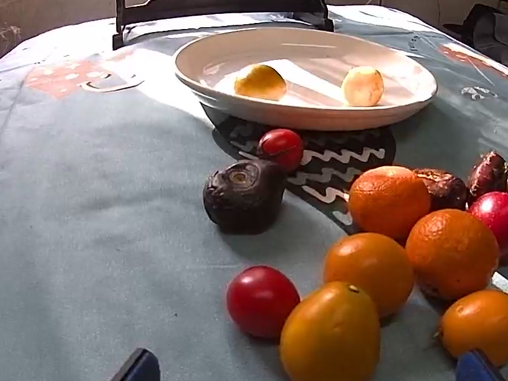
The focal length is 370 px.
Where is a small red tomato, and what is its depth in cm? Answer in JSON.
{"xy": [261, 296], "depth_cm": 14.4}
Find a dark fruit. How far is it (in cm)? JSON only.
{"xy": [240, 195], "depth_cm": 18.8}
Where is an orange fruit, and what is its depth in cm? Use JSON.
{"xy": [452, 250], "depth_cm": 15.1}
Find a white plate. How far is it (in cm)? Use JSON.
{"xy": [311, 59], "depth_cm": 40.4}
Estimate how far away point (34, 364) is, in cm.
12.4
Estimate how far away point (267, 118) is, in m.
0.26
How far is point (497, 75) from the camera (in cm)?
47.4
